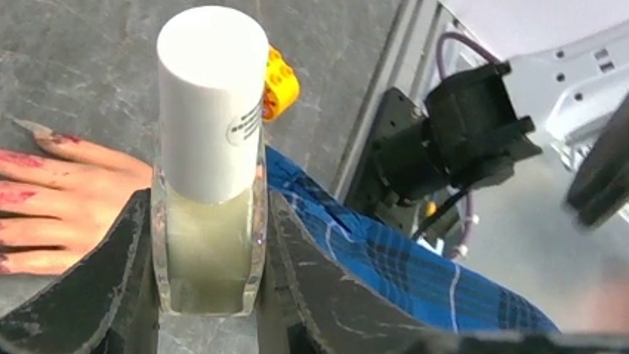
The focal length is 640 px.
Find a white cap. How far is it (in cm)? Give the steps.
Pixel: (212, 95)
Edge pixels: (160, 105), (259, 105)
Size in pixels = 259 − 160 = 99 px
True size ≈ 1.4 cm
Distance = focal length × true size / size in pixels = 640 × 1.4 / 99 = 9.1 cm
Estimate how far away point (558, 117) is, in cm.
45.4
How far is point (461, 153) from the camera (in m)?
0.49
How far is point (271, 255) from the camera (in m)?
0.11
